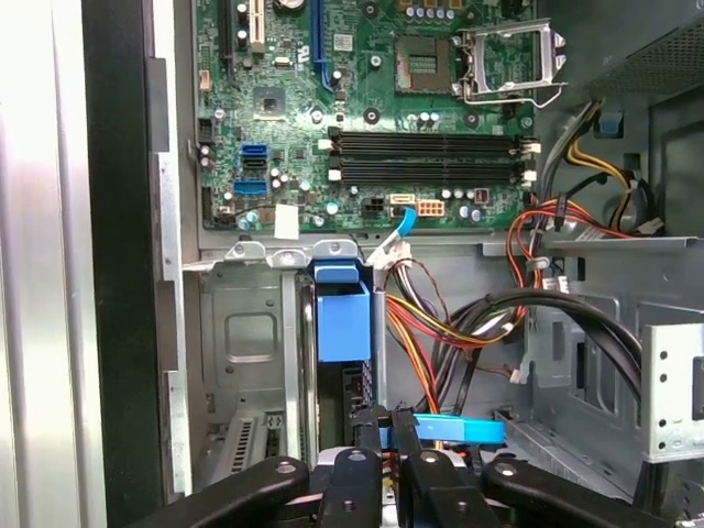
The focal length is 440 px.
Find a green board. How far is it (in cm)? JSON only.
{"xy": [265, 101], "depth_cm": 30.1}
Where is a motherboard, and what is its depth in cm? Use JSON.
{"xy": [333, 114], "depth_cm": 30.9}
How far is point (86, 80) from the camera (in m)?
0.141
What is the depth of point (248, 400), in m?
0.321
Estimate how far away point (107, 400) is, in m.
0.145
